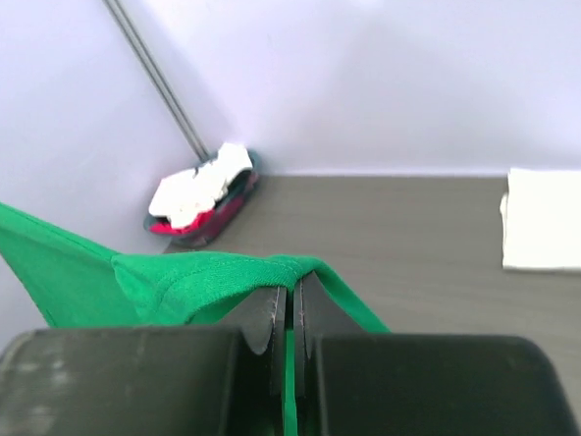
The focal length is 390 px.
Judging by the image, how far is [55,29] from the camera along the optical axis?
87.4 centimetres

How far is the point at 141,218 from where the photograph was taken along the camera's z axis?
109.9 centimetres

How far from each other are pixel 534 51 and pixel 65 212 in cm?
103.9

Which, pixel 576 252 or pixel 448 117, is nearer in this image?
pixel 576 252

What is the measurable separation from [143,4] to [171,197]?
0.486 meters

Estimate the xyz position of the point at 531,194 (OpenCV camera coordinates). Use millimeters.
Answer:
(469, -45, 732)

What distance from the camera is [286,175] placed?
1140 mm

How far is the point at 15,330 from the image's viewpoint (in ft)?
2.758

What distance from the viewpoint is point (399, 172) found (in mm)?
982

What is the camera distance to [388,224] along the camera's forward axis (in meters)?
0.850

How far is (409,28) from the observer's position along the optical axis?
2.400 ft

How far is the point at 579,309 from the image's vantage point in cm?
57.6

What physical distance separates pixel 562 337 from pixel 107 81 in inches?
43.61

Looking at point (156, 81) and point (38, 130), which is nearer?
point (38, 130)

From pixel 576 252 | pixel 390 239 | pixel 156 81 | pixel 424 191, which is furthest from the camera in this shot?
pixel 156 81

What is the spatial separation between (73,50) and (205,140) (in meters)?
0.432

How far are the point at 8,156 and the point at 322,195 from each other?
708 mm

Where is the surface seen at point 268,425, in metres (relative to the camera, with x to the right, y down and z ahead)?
(-0.004, 0.038, 0.069)

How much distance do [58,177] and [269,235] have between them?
0.512 metres

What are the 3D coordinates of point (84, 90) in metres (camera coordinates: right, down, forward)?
(-0.500, -0.309, 0.941)

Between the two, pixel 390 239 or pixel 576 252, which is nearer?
pixel 576 252

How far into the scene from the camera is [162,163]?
1.148 metres

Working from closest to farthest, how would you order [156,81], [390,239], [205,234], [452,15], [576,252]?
[576,252] < [452,15] < [390,239] < [205,234] < [156,81]
